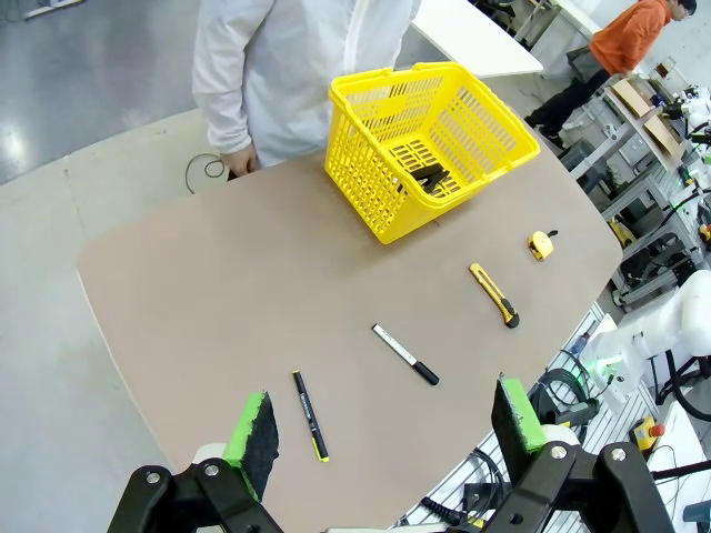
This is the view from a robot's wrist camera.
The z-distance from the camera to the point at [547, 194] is 94.5 centimetres.
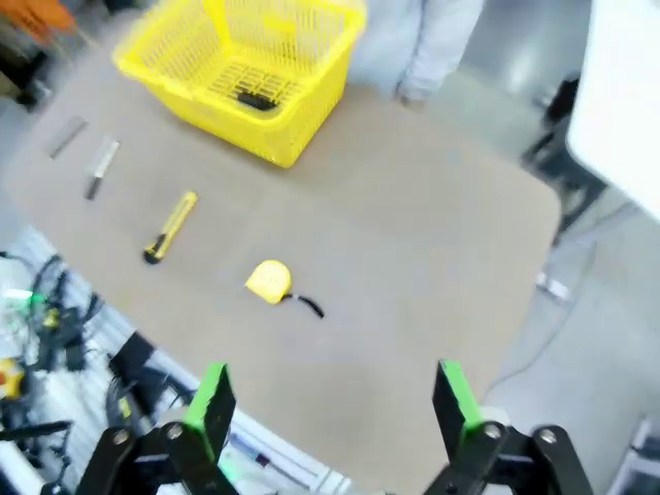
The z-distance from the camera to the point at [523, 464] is 8.7 centimetres.
